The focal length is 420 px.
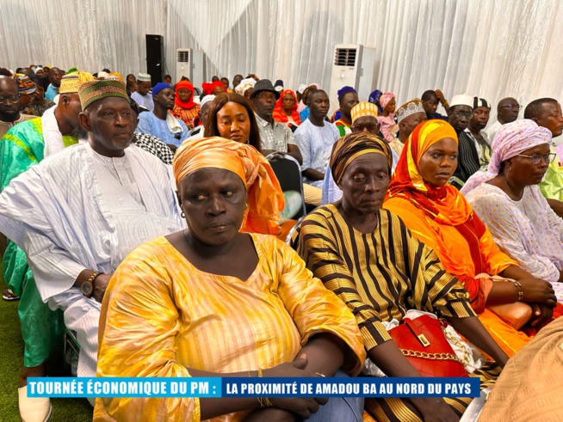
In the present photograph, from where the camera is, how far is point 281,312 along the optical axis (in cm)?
134

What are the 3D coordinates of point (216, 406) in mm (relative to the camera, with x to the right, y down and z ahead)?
(-166, 500, 1077)

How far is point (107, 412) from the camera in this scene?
1.18 metres

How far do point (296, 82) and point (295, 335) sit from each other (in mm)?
9078

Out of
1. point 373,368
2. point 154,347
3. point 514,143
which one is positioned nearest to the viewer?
point 154,347

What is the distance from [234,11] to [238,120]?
9.47 meters

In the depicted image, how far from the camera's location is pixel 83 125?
216 centimetres

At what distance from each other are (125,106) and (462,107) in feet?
13.2

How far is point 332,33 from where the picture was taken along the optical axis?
8.88 meters

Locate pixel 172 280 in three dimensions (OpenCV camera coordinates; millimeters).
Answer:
(-311, 199, 1207)

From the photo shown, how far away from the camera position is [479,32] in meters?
6.52

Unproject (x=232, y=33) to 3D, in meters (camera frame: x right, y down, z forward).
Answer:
(-1.33, -4.78, 11.34)

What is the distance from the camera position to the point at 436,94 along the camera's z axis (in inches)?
271

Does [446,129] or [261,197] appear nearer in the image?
[261,197]

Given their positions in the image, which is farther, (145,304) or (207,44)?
(207,44)

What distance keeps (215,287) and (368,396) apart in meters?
0.64

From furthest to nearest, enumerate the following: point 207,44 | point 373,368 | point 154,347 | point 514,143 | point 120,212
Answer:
1. point 207,44
2. point 514,143
3. point 120,212
4. point 373,368
5. point 154,347

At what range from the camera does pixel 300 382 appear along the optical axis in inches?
45.6

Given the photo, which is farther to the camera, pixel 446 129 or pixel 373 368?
pixel 446 129

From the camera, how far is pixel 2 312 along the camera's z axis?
2.91 meters

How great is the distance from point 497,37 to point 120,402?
708 cm

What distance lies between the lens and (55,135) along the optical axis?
96.7 inches

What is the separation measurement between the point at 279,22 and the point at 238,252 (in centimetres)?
957
